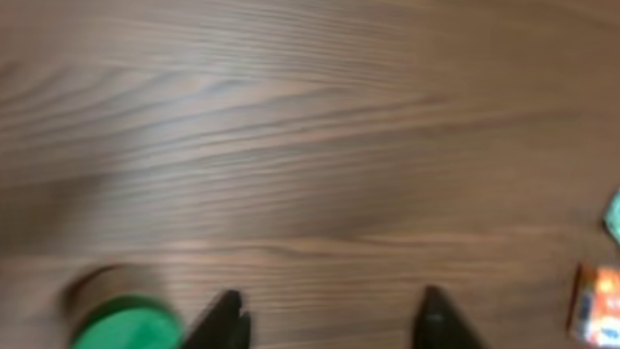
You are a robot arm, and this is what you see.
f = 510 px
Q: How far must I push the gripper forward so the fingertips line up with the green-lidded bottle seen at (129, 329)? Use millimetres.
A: 123 mm from the fingertips.
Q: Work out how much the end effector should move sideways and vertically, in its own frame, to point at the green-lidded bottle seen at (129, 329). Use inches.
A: It's 3.6 in to the left and 5.3 in down.
